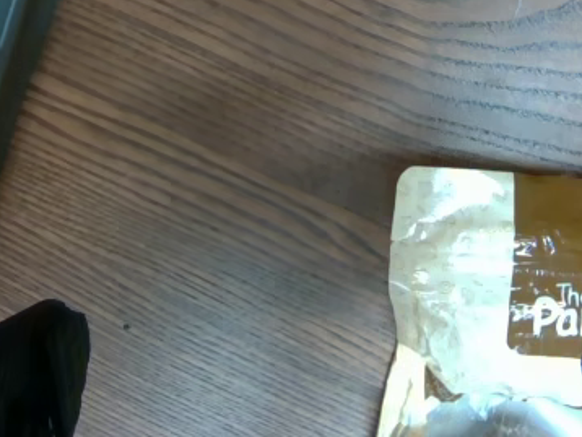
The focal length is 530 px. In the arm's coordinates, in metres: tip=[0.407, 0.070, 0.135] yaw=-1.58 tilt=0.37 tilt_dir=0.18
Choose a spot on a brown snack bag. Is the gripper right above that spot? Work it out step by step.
Brown snack bag: pixel (527, 250)
Going straight down, the gripper lands at: (349, 192)
Error right in the image ≈ 0.066 m
Error up in the image ≈ -0.012 m
Image right, in the arm's axes = (cos(yaw), sin(yaw)) = (cos(-1.58), sin(-1.58)) = (-0.009, -1.000)
Image up, in the arm's axes = (-sin(yaw), cos(yaw)) = (1.000, -0.009)
Move = error right × image right + error up × image up = 0.066 × (-0.009, -1.000) + (-0.012) × (1.000, -0.009) = (-0.013, -0.066) m
Target = tip + move = (0.407, 0.070) + (-0.013, -0.066) = (0.394, 0.004) m
Length of the move = √((-0.013)² + (-0.066)²) = 0.067 m
Lined up (within 0.02 m)? 0.067 ≥ 0.02, so no
